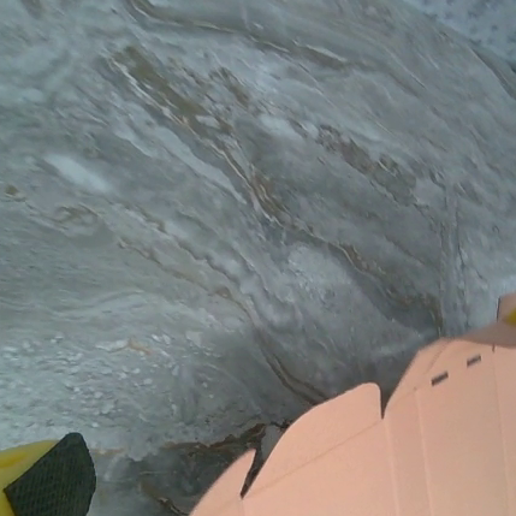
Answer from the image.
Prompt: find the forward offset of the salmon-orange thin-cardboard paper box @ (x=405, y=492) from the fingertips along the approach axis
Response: 14.0 cm

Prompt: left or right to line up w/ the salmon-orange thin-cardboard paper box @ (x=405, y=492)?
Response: right

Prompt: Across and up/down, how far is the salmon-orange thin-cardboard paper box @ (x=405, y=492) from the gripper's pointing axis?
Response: 6.5 cm right and 16.7 cm down

